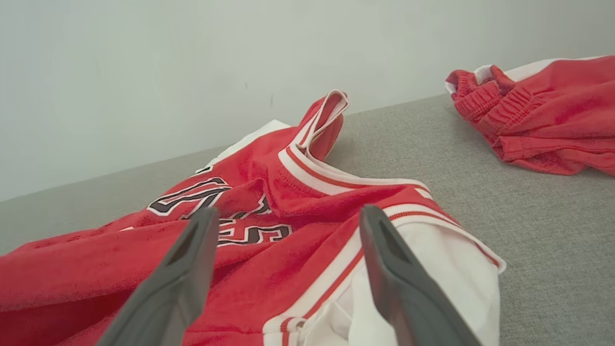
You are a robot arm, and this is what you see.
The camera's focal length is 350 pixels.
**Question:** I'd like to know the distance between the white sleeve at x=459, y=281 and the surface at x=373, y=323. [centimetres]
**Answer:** 4.5 centimeters.

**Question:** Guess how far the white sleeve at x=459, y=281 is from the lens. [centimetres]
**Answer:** 15.5 centimeters.

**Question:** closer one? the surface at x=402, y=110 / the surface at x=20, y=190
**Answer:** The surface at x=402, y=110.

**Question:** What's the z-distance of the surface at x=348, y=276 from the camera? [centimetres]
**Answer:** 19.7 centimeters.

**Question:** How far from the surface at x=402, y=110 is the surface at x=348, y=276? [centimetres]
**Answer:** 26.7 centimeters.

